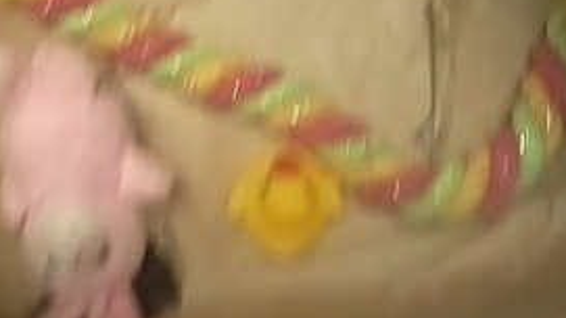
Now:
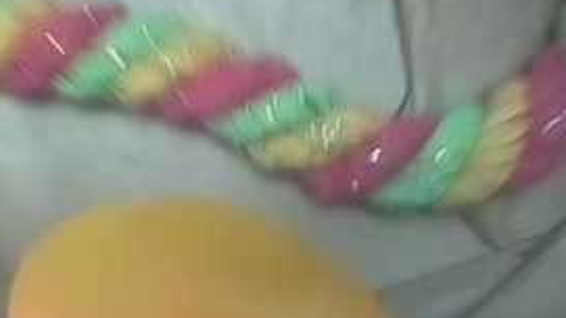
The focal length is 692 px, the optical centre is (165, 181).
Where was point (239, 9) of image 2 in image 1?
[337, 53]
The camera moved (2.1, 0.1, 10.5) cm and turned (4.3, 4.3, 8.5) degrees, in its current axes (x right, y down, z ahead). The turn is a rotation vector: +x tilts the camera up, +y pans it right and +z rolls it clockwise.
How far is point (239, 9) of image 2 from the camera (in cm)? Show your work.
In image 1: (337, 53)
Lens distortion: small
With the camera's turn undone = (337, 53) rotated by (-4.3, -4.3, -8.5) degrees = (265, 88)
Disparity in y = 88 − 9 = 79 px
Pixels from centre = 88 − 181 = -93 px
Depth = (focal length × move down − pixels from centre × move ahead) / disparity = (692 × 0.1 − (-93) × 10.5) / 79 = (69.2 − (-976.5)) / 79 = 1045.7 / 79 = 13.2 cm
